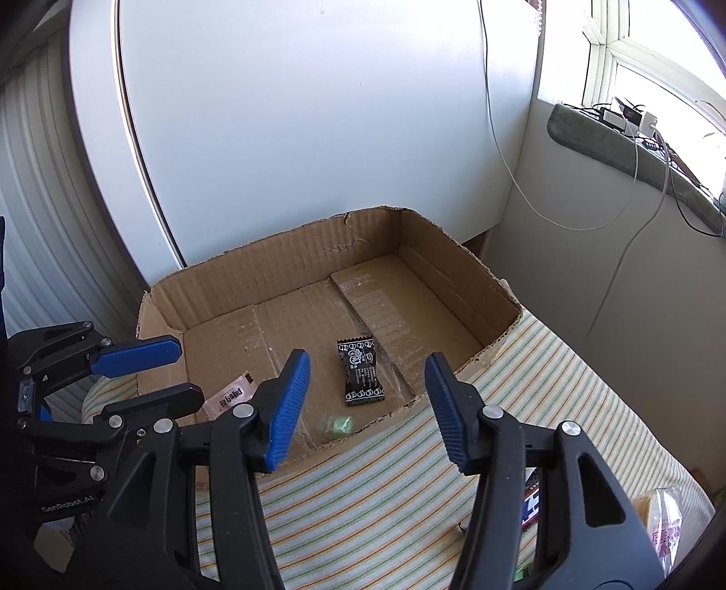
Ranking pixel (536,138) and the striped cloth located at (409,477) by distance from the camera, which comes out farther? Pixel (536,138).
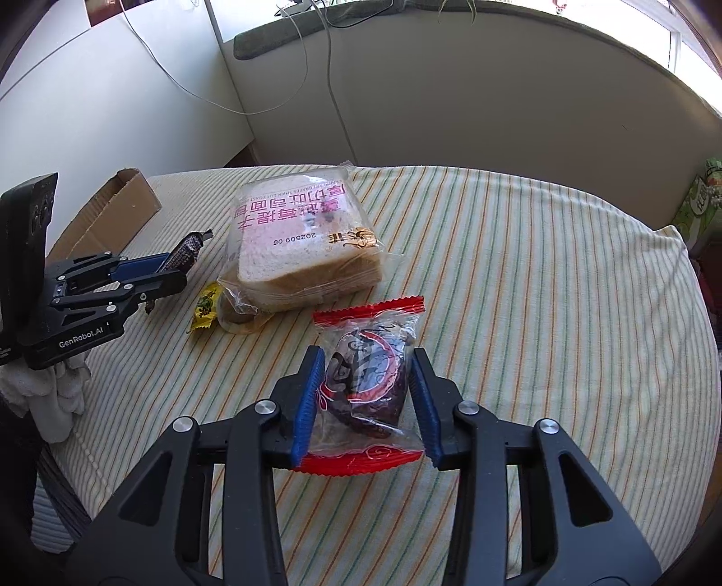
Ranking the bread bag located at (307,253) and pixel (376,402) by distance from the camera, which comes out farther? The bread bag located at (307,253).
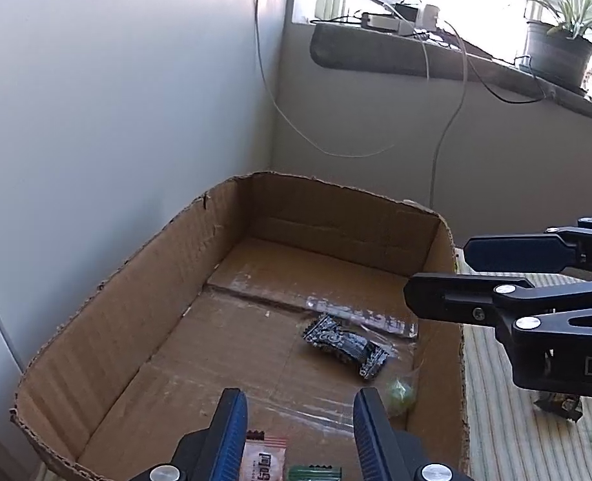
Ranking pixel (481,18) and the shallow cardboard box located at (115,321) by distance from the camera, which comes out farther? Pixel (481,18).
